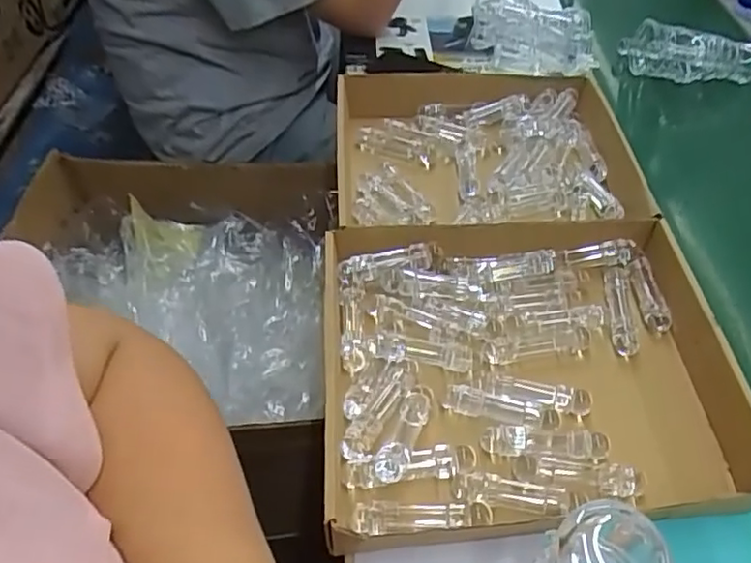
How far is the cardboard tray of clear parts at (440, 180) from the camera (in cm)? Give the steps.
Edge pixels: (336, 154), (632, 148)
Actual size ~ 32.5 cm
Size in the image = sqrt((632 - 336)**2 + (154 - 148)**2) = 296 px
Focal length ~ 630 px
Depth = focal length * actual size / size in the image = 630 * 32.5 / 296 = 69.2 cm
